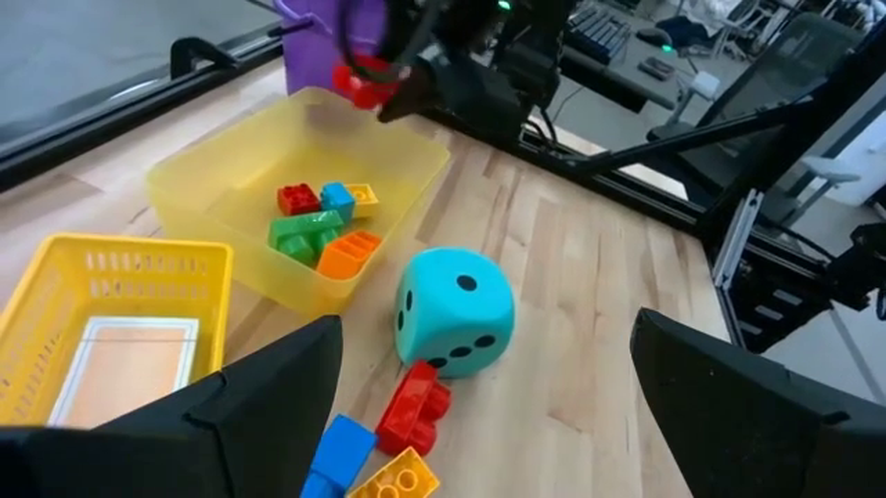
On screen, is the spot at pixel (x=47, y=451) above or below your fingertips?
below
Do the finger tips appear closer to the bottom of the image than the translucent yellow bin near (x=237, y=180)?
yes
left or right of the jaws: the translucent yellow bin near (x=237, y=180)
left
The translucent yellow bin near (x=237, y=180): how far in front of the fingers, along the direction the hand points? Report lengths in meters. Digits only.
0.364
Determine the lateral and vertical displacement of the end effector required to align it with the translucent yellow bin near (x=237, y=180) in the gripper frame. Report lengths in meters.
left by 0.229; down by 0.032
